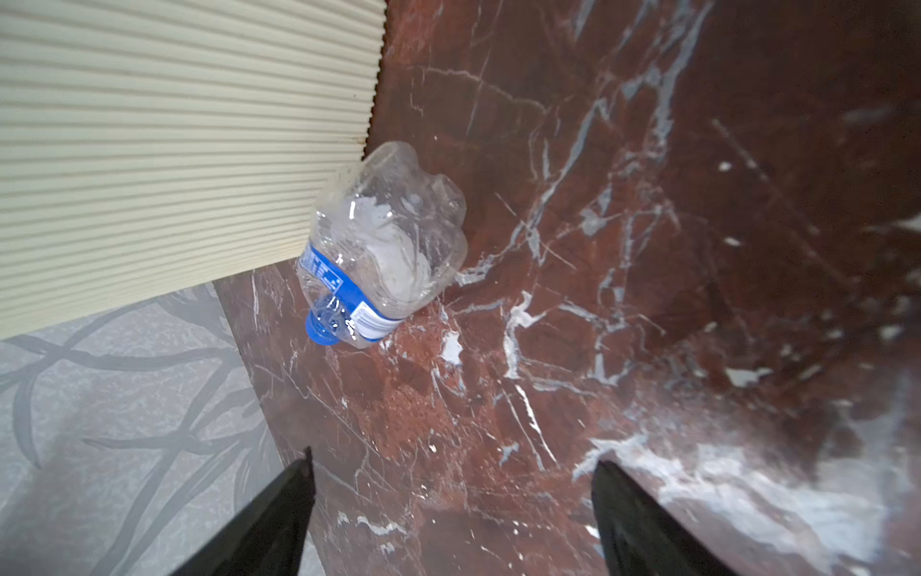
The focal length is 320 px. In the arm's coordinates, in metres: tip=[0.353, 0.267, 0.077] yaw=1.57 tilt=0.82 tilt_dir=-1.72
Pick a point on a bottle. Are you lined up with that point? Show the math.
Bottle: pixel (385, 253)
Where the gripper would land if it went straight down: (555, 379)
Offset right in the image: about -0.054 m
Offset up in the image: about 0.048 m
Image right, in the arm's axes = (cos(yaw), sin(yaw)) = (cos(1.57), sin(1.57)) = (0.001, 1.000)
Image up, in the arm's axes = (-sin(yaw), cos(yaw)) = (-1.000, 0.001)
Move = offset right * image right + offset up * image up = -0.054 * (0.001, 1.000) + 0.048 * (-1.000, 0.001) = (-0.048, -0.054) m
Target = tip + move = (0.353, 0.267) + (-0.048, -0.054) = (0.305, 0.213) m
Length of the move = sqrt((-0.048)^2 + (-0.054)^2) = 0.072 m
Lined up (within 0.02 m)? 0.072 >= 0.02, so no
